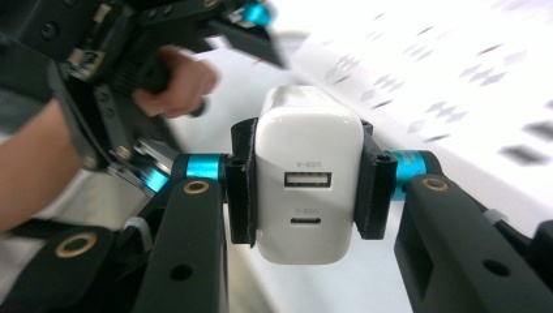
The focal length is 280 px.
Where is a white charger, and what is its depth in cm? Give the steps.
Location: (309, 128)
Edge pixels: (257, 175), (358, 175)
Size in the image = 358 - 257 = 101 px
True size: about 3.3 cm
Depth = focal length * true size / size in the image = 280 * 3.3 / 101 = 9.1 cm
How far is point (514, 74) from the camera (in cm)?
13.3
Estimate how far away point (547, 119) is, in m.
0.12
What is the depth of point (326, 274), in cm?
18.9
